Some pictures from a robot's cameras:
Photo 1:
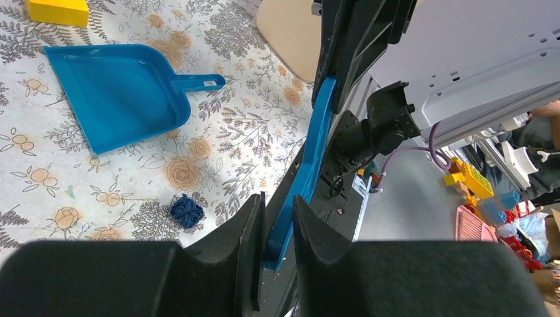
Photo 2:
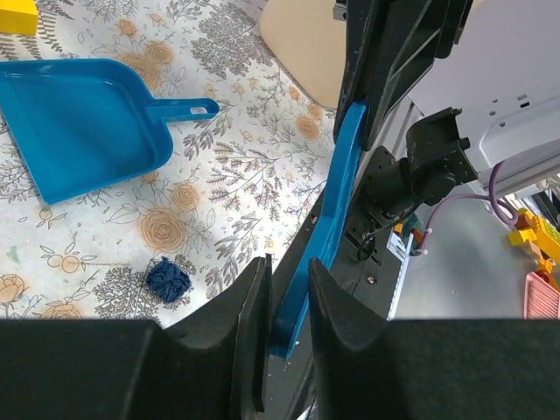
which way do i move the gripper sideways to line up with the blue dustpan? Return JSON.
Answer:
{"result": "left"}
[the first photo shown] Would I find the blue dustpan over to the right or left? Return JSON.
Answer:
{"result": "left"}
